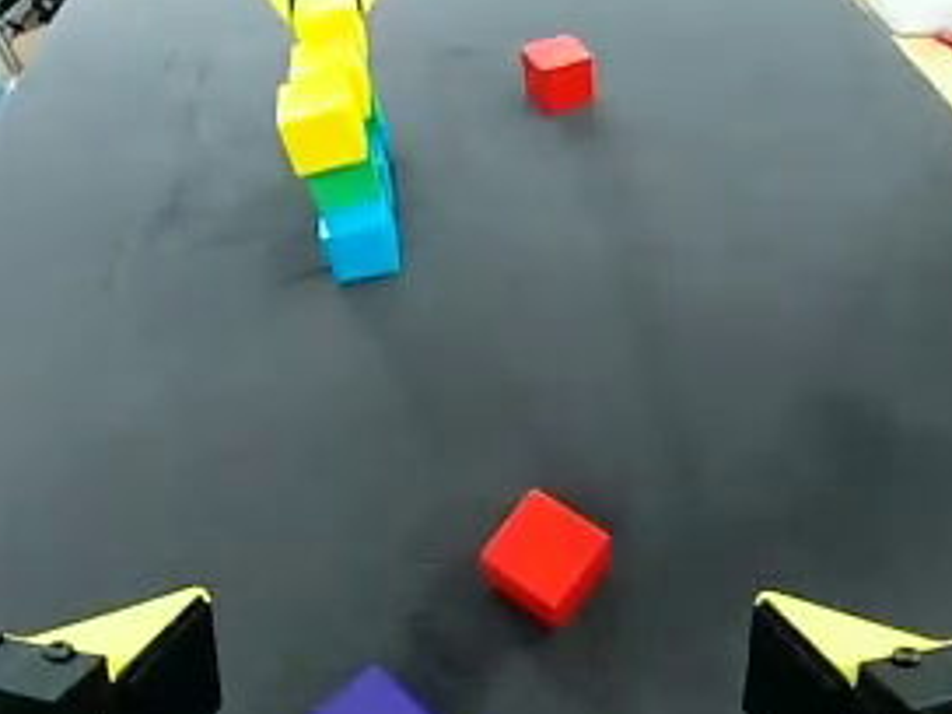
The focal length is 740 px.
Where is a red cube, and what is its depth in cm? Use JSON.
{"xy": [551, 554], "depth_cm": 22.4}
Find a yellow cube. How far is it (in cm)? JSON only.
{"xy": [316, 110], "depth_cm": 28.1}
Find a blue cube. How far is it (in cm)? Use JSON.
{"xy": [355, 232], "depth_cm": 31.9}
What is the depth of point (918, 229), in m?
0.312
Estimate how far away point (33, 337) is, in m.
0.354
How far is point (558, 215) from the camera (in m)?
0.348
